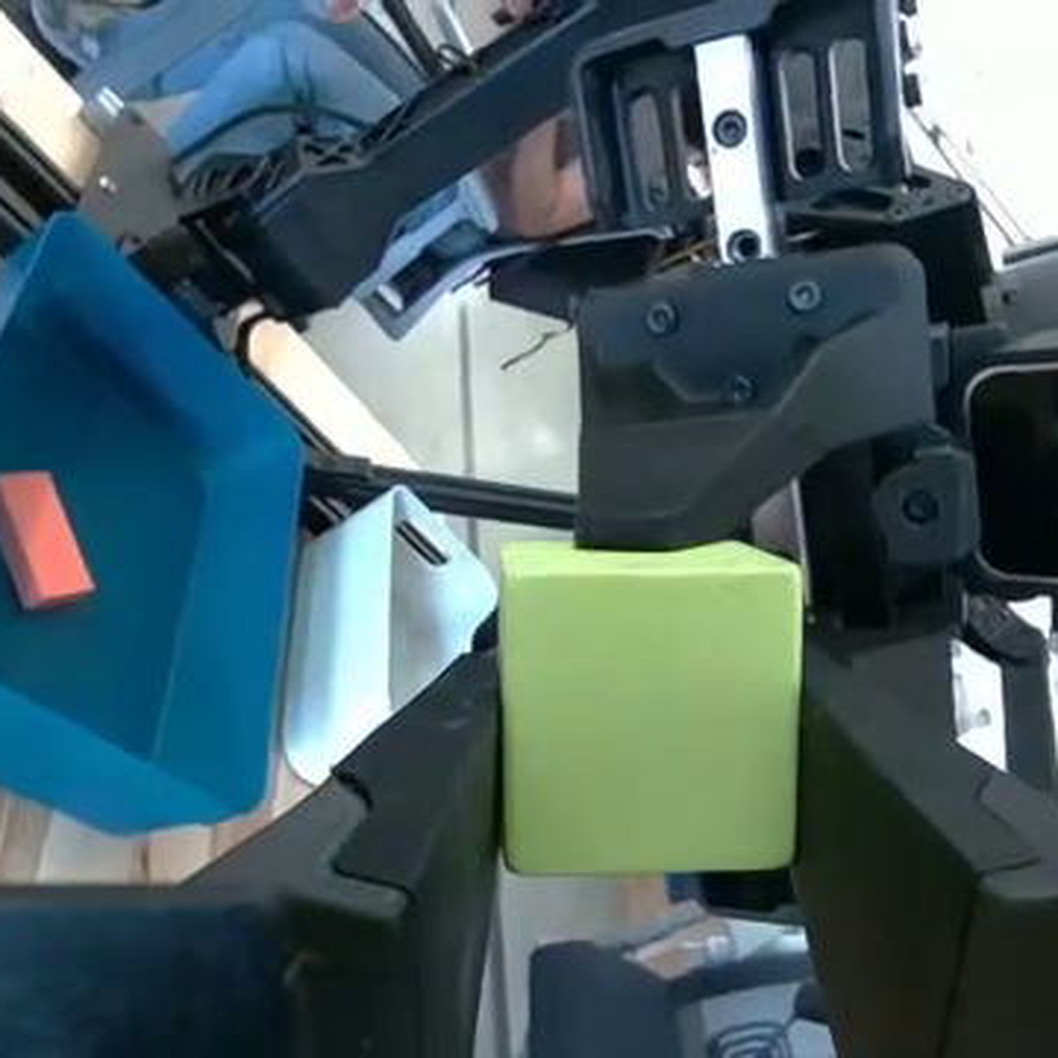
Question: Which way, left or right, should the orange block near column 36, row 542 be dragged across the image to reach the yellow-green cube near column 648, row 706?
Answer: Right.

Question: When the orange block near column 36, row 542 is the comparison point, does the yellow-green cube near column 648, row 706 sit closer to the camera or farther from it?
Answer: Closer.

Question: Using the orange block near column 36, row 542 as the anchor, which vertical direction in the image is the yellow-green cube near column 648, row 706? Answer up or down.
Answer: Down.

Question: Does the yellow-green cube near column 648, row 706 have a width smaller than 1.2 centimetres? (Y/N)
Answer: N.

